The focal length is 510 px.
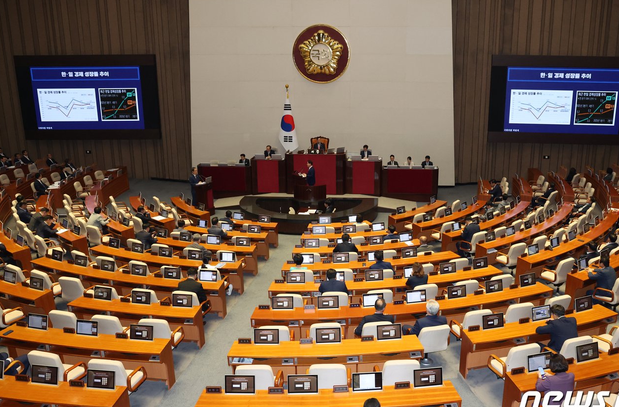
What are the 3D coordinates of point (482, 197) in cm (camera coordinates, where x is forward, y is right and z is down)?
(1545, 522, -19)

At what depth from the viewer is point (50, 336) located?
7507mm

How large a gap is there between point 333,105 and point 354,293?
1137 cm

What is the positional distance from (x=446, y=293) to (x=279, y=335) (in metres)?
3.37

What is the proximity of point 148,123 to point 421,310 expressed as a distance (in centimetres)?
1552

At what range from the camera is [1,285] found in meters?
9.33

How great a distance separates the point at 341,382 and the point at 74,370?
363 centimetres

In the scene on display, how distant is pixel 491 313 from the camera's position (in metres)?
7.48

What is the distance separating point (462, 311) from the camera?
8615 millimetres

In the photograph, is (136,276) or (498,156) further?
(498,156)

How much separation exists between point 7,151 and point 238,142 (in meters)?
10.1

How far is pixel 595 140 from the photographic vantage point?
18528 millimetres

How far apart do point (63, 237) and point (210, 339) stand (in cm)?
517

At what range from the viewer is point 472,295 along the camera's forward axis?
28.2 ft

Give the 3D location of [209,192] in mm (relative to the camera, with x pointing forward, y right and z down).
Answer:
(16346, -3169, -345)

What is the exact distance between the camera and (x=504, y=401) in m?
6.38

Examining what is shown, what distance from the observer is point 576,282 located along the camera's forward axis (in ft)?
29.8

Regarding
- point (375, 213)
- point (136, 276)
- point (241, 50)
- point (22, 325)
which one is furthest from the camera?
point (241, 50)

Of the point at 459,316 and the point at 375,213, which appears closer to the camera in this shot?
the point at 459,316

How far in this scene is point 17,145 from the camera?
21596mm

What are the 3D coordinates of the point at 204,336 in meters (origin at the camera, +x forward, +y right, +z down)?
(8.80, -1.79, 2.26)

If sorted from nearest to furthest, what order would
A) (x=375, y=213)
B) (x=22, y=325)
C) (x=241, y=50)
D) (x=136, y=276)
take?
1. (x=22, y=325)
2. (x=136, y=276)
3. (x=375, y=213)
4. (x=241, y=50)

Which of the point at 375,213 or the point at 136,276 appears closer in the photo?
the point at 136,276
